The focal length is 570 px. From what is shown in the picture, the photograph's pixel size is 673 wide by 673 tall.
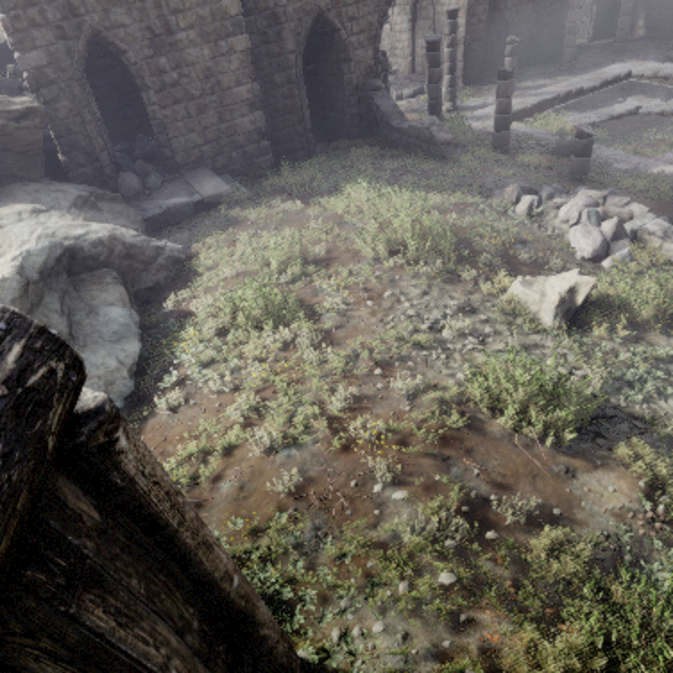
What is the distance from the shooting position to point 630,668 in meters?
4.73

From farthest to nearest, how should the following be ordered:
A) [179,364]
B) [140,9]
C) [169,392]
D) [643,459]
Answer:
[140,9]
[179,364]
[169,392]
[643,459]

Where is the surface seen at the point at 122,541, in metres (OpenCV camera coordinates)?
(-0.88, 0.84, 2.23)

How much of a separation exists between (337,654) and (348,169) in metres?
14.9

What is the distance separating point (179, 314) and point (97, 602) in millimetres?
9510

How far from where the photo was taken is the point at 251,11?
18.0 m

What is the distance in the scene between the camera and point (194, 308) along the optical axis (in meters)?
10.9

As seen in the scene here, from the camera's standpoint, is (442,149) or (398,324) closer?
(398,324)

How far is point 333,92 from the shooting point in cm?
2263

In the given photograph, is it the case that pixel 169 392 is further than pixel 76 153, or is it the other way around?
pixel 76 153

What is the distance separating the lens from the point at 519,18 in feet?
100

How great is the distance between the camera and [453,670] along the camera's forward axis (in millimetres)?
4415

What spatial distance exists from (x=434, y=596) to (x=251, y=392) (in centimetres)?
418

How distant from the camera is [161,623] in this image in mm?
2328

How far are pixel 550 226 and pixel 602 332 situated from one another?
4939mm

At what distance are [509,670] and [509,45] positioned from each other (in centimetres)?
2862

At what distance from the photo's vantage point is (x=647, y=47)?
31047mm

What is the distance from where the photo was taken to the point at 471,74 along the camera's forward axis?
3031cm

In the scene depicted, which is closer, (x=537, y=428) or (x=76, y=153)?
(x=537, y=428)

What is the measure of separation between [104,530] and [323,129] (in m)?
23.8

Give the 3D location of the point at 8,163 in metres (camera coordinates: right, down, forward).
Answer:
(-8.15, -4.21, 14.32)

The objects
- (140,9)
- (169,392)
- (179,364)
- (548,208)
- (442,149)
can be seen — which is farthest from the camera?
(442,149)

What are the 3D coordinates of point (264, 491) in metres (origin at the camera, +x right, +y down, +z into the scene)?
(-0.85, 1.81, 6.46)
